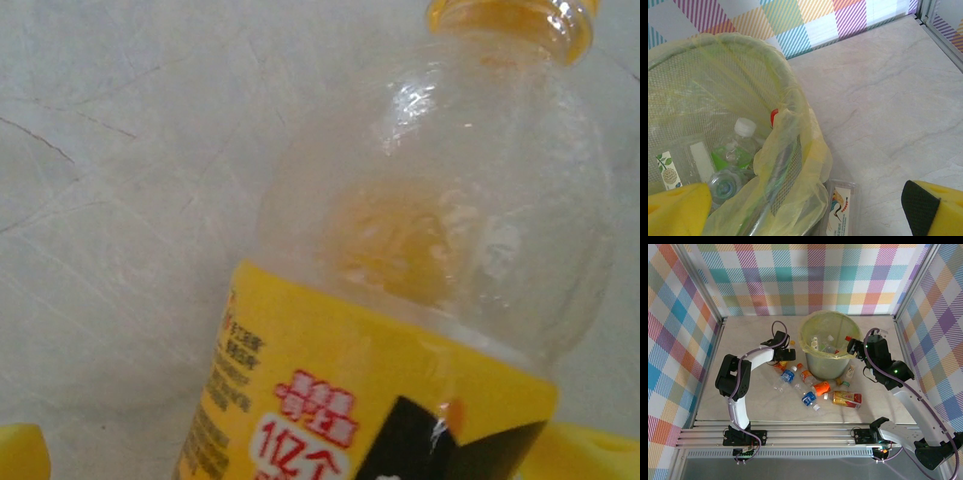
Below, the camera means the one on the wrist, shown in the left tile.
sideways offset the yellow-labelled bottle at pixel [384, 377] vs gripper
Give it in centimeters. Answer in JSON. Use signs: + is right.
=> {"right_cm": 1.4}
